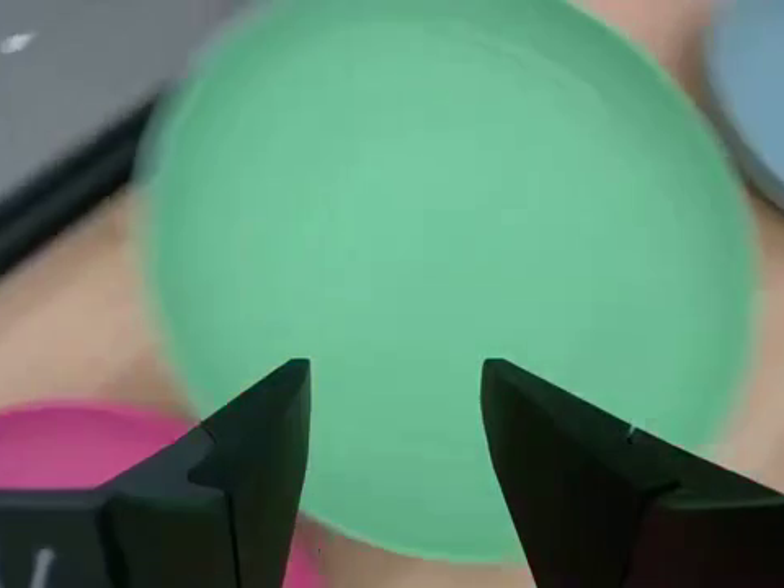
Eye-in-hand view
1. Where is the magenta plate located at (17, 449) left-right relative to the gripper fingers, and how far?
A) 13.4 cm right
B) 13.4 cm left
B) 13.4 cm left
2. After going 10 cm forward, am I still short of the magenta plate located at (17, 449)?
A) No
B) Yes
A) No
